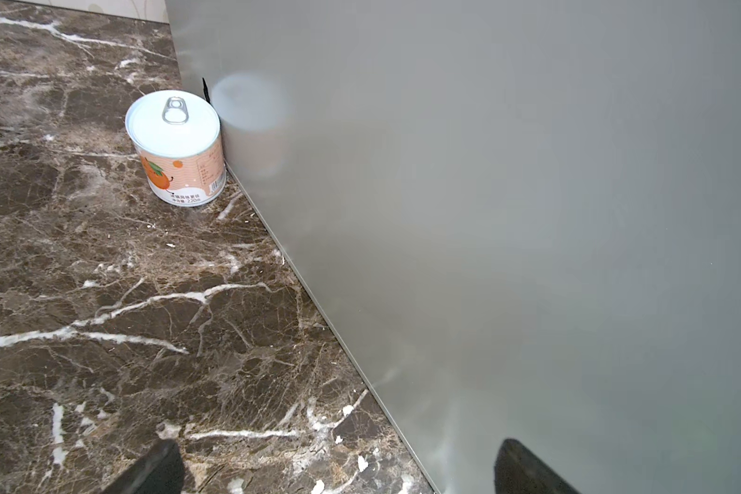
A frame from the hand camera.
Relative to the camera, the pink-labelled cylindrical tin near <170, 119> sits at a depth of 27.8 cm.
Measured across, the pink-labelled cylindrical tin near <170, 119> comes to 7.2 cm.
